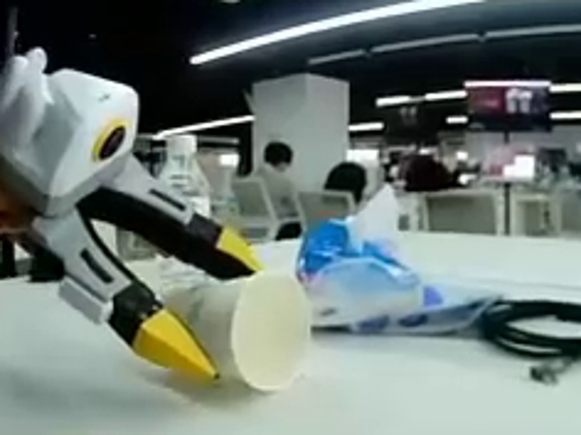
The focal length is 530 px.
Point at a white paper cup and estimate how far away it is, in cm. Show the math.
Pixel: (249, 323)
Endpoints: (233, 280), (252, 386)
Apparent span = sqrt((252 - 233)**2 + (386 - 280)**2) = 108 px
Real span ~ 6.4 cm
Distance = focal length * real span / apparent span = 530 * 6.4 / 108 = 31.4 cm
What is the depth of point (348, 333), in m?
0.448
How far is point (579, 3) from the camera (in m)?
4.311
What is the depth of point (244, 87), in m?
5.228
